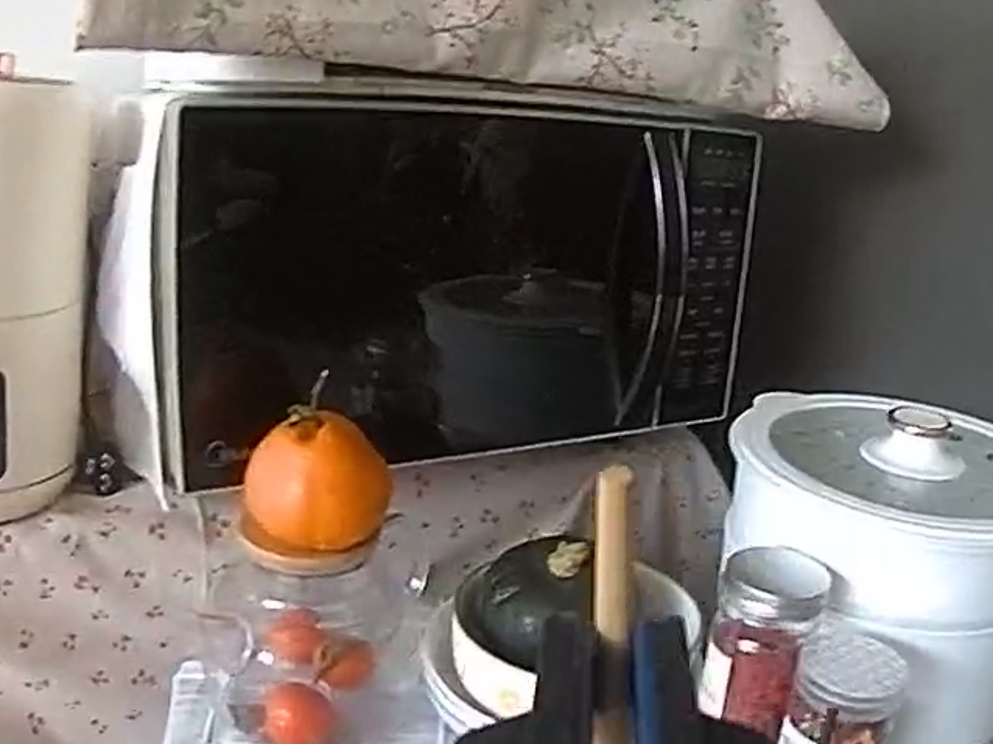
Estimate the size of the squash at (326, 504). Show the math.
Actual span ≈ 7.6 cm
Edges: (270, 431), (359, 545)
Span in the image = √((359 − 270)² + (545 − 431)²) = 145 px
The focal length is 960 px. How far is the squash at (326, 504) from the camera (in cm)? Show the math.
Distance = focal length × actual span / span in the image = 960 × 7.6 / 145 = 50.3 cm
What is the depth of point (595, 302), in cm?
69.6
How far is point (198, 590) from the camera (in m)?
0.61
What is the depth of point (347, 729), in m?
0.54
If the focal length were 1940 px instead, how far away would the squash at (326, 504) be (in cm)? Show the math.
Distance = focal length × actual span / span in the image = 1940 × 7.6 / 145 = 101.7 cm
